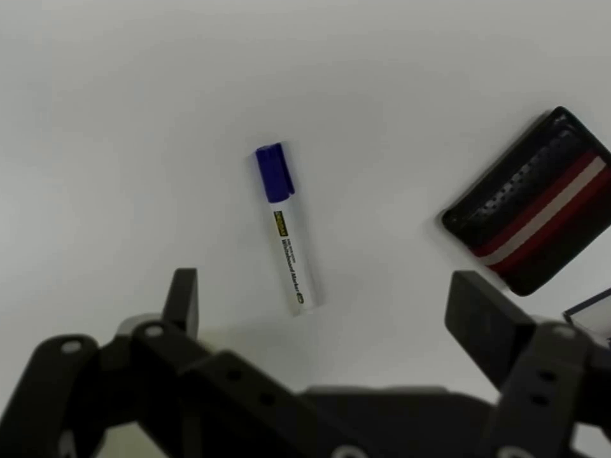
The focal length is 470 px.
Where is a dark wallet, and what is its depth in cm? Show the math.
Location: (556, 191)
Endpoints: (499, 161), (583, 248)
Size in the image = sqrt((583 - 499)^2 + (248 - 161)^2) = 121 px
Actual size ≈ 8.6 cm
Depth = focal length * actual size / size in the image = 470 * 8.6 / 121 = 33.4 cm
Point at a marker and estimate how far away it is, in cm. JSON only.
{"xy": [279, 188], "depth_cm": 31.7}
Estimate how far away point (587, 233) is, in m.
0.323
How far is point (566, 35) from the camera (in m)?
0.305
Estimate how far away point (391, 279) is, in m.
0.361
